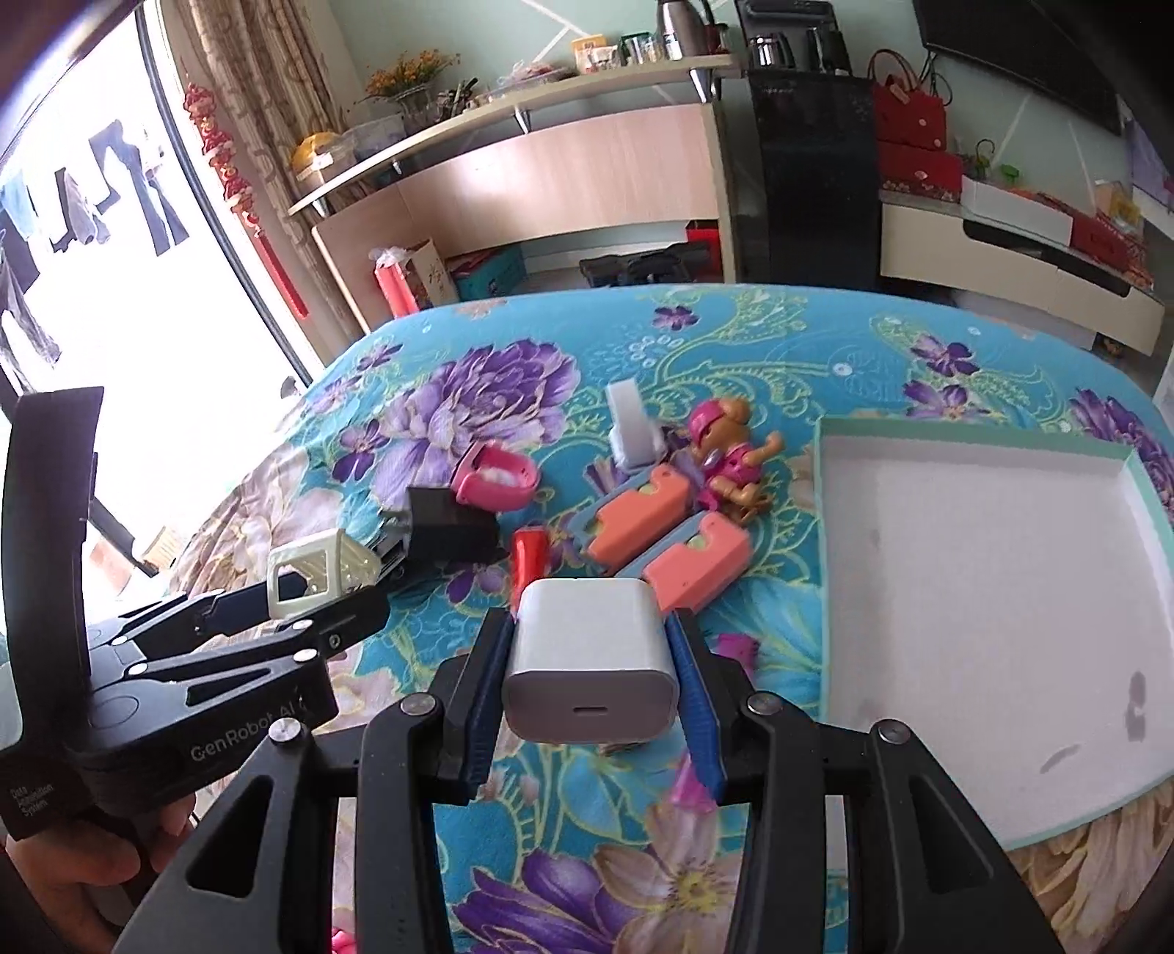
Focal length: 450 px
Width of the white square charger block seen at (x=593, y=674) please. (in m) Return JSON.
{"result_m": 0.04}
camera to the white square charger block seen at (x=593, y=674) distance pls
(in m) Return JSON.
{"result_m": 0.09}
